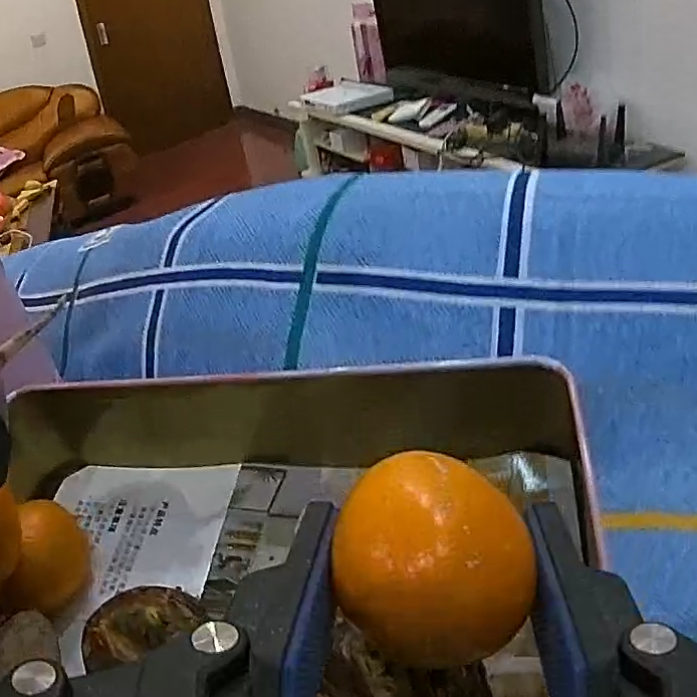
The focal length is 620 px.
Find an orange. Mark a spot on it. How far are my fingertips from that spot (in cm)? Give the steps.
Where the fingertips would meet: at (432, 532), depth ≈ 12.9 cm
Orange: at (433, 564), depth ≈ 9.4 cm
Ahead = object depth − fingertip depth = 9.4 − 12.9 = -3.5 cm
Right of the fingertips ≈ 0.0 cm
Down from the fingertips ≈ -0.5 cm
Total distance = √(ahead² + right² + down²) = √((-3.5)² + 0.0² + (-0.5)²) = 3.5 cm
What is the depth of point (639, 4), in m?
1.241
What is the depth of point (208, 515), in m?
0.196
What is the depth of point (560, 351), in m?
0.210
